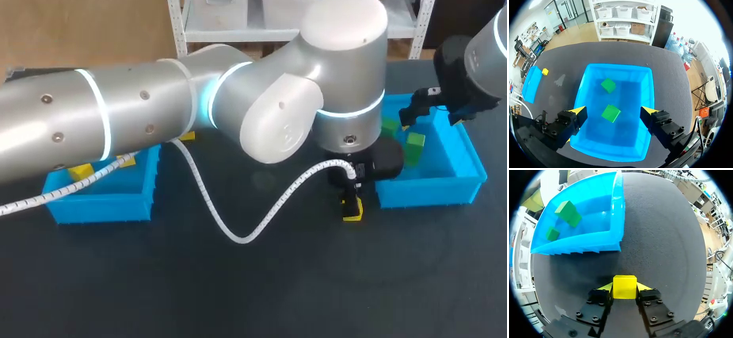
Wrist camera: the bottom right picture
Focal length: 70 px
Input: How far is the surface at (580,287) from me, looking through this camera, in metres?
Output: ~0.117 m.
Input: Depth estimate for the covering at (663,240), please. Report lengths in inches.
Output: ~5.0 in.
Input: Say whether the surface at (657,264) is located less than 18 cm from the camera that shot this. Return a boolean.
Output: True
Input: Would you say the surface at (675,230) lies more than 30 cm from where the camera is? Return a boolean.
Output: False
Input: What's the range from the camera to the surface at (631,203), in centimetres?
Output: ~14.0 cm.
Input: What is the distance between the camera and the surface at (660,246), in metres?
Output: ~0.124 m.
